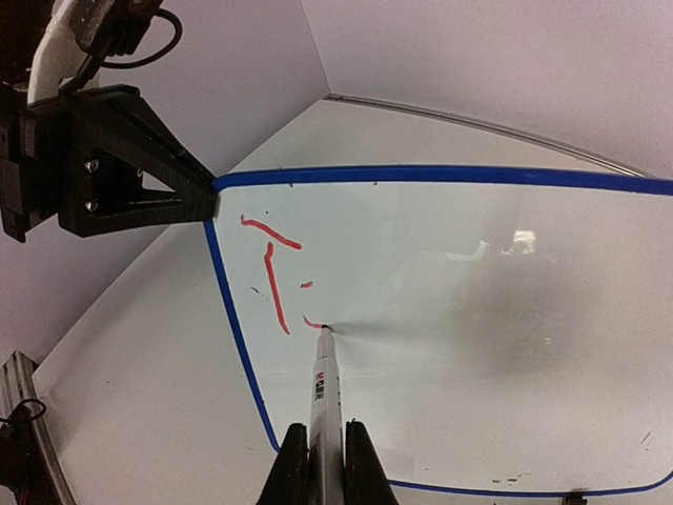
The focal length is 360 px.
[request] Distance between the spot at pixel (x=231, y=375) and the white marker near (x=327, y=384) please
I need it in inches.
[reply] 9.7 inches
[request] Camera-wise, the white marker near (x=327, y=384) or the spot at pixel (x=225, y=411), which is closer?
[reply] The white marker near (x=327, y=384)
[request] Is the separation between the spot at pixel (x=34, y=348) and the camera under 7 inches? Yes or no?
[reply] No
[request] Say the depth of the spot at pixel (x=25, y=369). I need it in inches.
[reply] 15.7 inches
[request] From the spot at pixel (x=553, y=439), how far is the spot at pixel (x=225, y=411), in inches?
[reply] 10.8 inches
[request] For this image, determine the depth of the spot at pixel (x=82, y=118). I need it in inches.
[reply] 5.0 inches
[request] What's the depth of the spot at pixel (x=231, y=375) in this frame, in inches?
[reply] 13.3 inches
